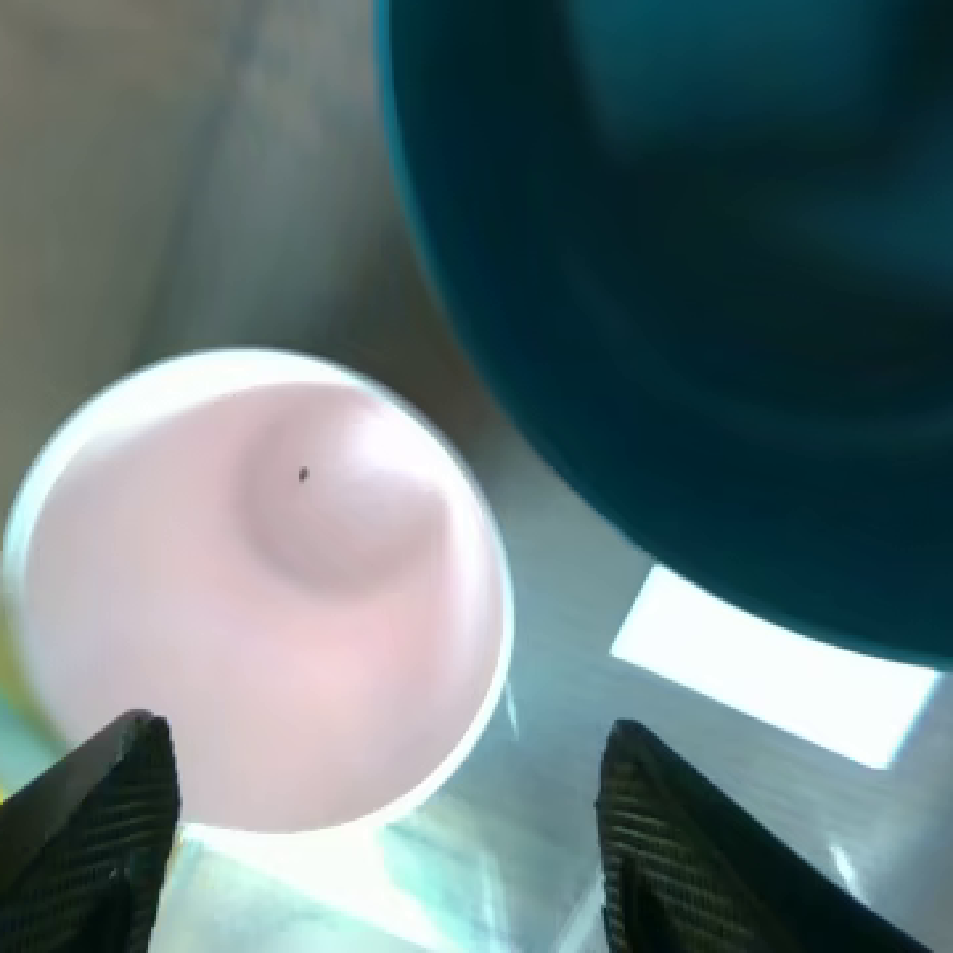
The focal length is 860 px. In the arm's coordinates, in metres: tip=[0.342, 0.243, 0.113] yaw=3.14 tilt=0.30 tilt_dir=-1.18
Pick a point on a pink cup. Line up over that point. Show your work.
Pink cup: pixel (228, 520)
Going straight down, the gripper lands at: (434, 549)
Gap right in the image: about -0.048 m
Gap up in the image: about 0.008 m
Image right, in the arm's axes = (cos(yaw), sin(yaw)) = (cos(3.14), sin(3.14)) = (-1.000, 0.002)
Image up, in the arm's axes = (-sin(yaw), cos(yaw)) = (-0.002, -1.000)
Move = gap right * image right + gap up * image up = -0.048 * (-1.000, 0.002) + 0.008 * (-0.002, -1.000) = (0.048, -0.008) m
New position = tip + move = (0.342, 0.243) + (0.048, -0.008) = (0.390, 0.235) m
Distance to move = sqrt(0.048^2 + (-0.008)^2) = 0.049 m
Lined up before the move (within 0.02 m)? 0.049 >= 0.02, so no
